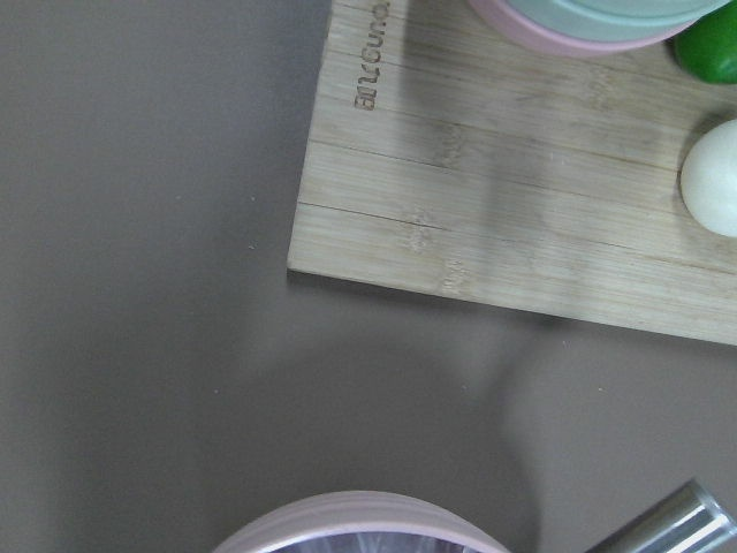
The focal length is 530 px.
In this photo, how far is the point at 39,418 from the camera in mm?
273

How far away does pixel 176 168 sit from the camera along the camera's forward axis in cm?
27.0

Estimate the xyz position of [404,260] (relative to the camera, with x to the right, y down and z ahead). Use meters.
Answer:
(0.018, -0.007, 0.272)

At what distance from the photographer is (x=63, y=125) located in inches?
10.40

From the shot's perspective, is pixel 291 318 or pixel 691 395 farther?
pixel 691 395

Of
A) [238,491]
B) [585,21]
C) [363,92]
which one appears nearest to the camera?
[585,21]

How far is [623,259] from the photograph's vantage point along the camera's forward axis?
284mm

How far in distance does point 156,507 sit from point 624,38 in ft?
1.018

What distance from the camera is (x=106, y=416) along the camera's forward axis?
0.276 meters

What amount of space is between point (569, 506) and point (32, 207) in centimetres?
32.8

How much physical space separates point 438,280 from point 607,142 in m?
0.115

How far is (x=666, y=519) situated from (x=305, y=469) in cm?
17.5

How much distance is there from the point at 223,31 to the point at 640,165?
22.6cm

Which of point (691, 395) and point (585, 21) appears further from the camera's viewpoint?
point (691, 395)

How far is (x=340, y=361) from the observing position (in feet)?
0.931

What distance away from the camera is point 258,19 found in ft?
0.878

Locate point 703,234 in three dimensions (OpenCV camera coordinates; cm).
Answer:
(18.0, -2.2, 28.8)

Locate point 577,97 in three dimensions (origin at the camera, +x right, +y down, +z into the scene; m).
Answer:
(0.108, -0.092, 0.276)

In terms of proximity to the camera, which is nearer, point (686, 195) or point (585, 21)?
point (585, 21)

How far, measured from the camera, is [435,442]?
0.956 ft

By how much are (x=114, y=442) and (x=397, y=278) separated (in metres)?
0.171

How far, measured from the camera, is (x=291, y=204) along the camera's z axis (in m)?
0.275

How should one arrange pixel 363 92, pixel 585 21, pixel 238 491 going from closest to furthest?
pixel 585 21 < pixel 363 92 < pixel 238 491
